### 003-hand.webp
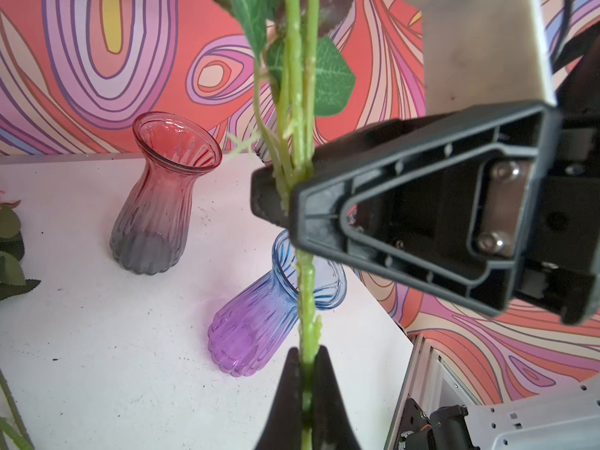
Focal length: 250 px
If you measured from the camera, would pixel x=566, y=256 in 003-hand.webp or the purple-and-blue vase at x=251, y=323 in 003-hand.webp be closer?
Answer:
pixel x=566, y=256 in 003-hand.webp
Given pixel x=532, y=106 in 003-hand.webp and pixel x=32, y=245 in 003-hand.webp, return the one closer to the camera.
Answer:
pixel x=532, y=106 in 003-hand.webp
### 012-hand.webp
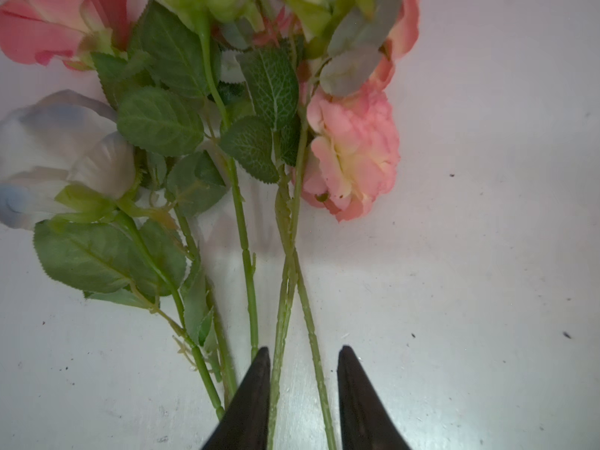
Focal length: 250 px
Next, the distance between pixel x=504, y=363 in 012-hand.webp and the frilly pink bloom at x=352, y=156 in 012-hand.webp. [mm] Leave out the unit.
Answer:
154
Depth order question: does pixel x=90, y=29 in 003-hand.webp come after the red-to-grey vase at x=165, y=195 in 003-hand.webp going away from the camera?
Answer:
Yes.
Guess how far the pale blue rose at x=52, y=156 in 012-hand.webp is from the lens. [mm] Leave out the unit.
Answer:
125
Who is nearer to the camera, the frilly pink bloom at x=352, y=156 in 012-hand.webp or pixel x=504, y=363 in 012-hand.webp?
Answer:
frilly pink bloom at x=352, y=156 in 012-hand.webp
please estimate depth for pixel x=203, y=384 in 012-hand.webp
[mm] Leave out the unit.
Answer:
169
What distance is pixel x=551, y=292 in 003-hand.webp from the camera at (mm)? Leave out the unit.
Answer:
91
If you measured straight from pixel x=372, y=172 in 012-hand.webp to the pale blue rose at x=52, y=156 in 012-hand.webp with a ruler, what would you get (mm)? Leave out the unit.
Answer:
157
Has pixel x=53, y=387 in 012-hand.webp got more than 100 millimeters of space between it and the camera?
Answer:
Yes.
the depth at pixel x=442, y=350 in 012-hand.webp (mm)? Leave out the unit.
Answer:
157
